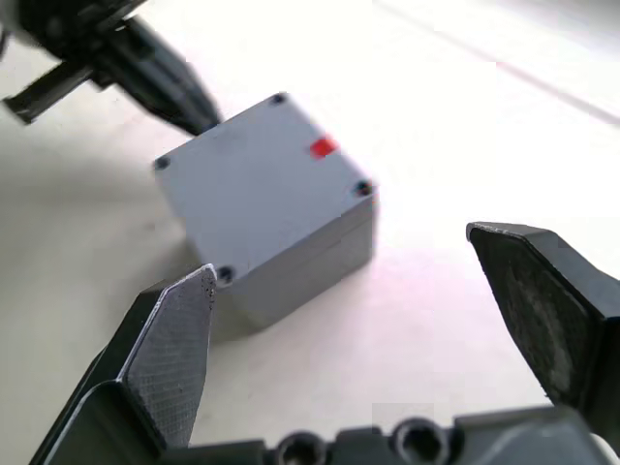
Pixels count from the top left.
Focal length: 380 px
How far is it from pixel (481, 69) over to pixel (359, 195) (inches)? 6.9 inches.
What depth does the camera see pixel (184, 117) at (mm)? 188 millimetres.
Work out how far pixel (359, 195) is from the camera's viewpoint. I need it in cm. 14.3 centimetres.
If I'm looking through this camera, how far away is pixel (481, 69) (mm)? 252 millimetres.
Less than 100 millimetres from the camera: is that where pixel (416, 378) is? No.
